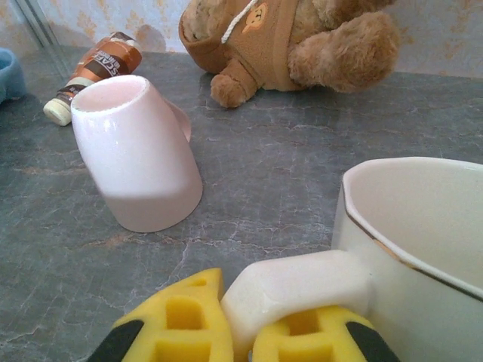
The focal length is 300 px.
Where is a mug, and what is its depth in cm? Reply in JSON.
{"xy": [133, 135], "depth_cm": 18.8}
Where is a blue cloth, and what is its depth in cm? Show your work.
Pixel: (12, 81)
Edges: (13, 53), (13, 98)
Span in the image = 98 − 53 = 45 px
True span ≈ 6.7 cm
Distance from the camera = focal length × true span ÷ span in the image = 300 × 6.7 ÷ 45 = 44.7 cm
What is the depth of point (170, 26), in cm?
50.6
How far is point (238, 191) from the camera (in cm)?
25.9
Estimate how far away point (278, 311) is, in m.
0.063
